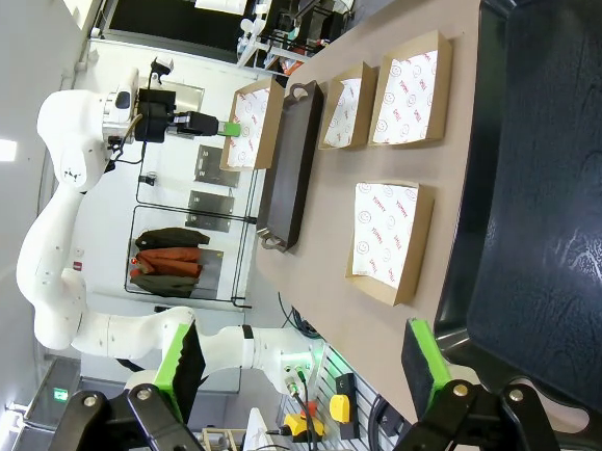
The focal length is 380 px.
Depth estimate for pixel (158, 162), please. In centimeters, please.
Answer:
Approximately 397.0 centimeters
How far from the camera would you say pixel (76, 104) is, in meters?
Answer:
Approximately 0.505 meters
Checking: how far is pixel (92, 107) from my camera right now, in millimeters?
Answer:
Approximately 515 millimeters
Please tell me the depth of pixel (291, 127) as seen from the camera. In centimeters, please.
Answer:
Approximately 97.1 centimeters
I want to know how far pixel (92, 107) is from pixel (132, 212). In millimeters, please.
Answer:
Approximately 3756 millimeters
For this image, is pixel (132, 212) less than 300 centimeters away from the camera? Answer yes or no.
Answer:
No
